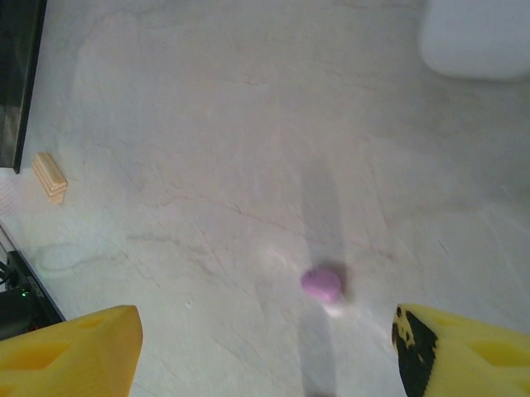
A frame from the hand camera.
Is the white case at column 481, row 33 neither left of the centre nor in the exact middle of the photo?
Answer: yes
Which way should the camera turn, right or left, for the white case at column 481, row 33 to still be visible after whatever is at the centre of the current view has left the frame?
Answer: right
